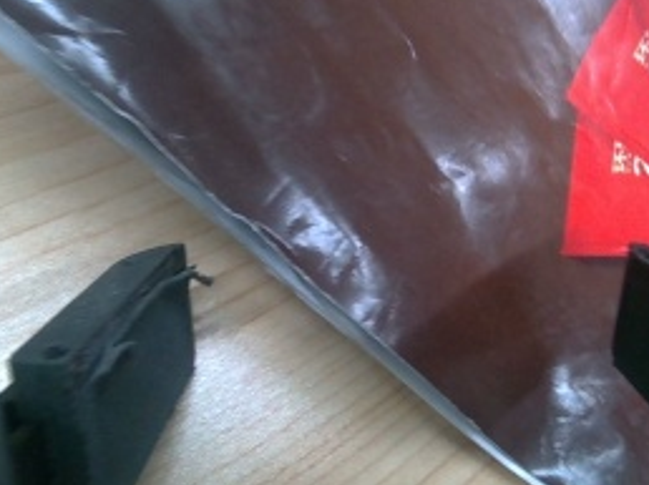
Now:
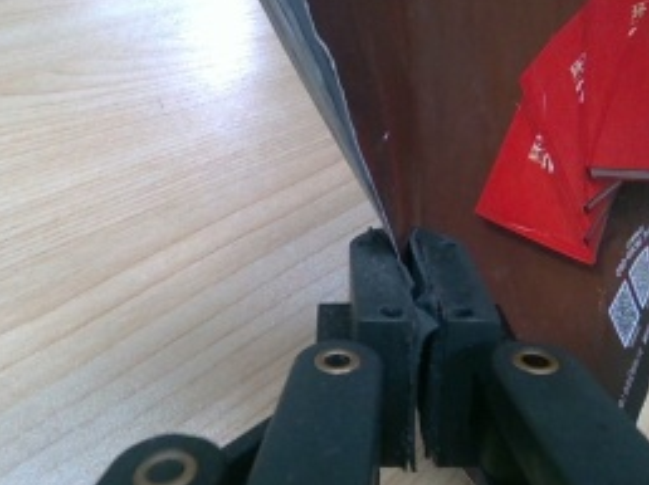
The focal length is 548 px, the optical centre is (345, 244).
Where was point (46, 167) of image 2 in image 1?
out of view
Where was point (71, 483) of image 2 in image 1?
[62, 278]
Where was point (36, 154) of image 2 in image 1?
out of view
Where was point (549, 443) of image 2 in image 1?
on the gripper
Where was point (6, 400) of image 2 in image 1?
out of view
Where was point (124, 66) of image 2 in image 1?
out of view
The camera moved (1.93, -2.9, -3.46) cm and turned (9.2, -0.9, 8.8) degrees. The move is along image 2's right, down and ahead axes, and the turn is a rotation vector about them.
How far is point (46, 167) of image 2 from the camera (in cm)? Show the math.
Match in image 1: out of view, so can't triangulate
Depth by eye ≈ 19.3 cm
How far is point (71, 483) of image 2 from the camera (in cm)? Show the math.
Match in image 1: (62, 278)
Lens distortion: small
With the camera's turn undone = (62, 278) rotated by (-9.2, 0.9, -8.8) degrees = (80, 411)
Shift in y = 411 - 483 = -72 px
Pixels from centre = 411 - 244 = 167 px
Depth = (focal length · move down - pixels from centre · move ahead) / shift = (548 · (-2.9) - 167 · (-3.46)) / (-72) = (-1589.2 - (-577.82)) / (-72) = -1011.38 / (-72) = 14.0 cm
